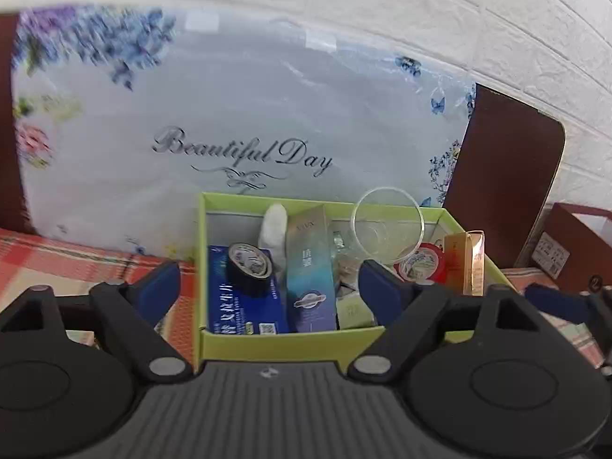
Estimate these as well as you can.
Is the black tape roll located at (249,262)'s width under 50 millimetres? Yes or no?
Yes

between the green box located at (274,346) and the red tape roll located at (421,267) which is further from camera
The red tape roll

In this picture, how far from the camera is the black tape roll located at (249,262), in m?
0.253 metres

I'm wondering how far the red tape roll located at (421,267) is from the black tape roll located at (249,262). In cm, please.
14.5 centimetres

